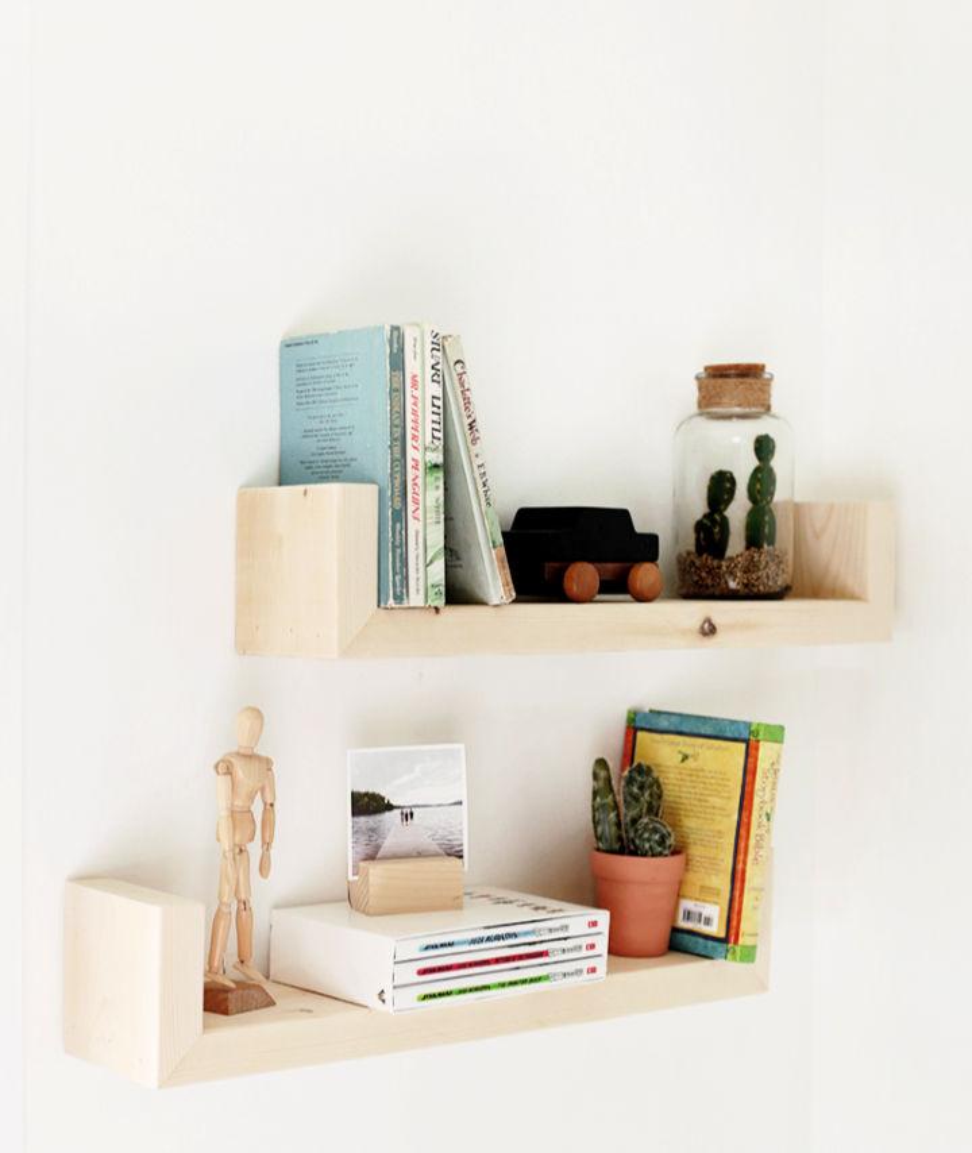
Prompt: Test: the glass jar at <735, 489> width greater than 0.052 m? Yes or no?
Response: Yes

Prompt: How long does the glass jar at <735, 489> measure from end to end, in metres?
Response: Around 0.17 m

Prompt: Which is physically bigger? the wooden artist mannequin or the wooden block stand
Response: The wooden artist mannequin

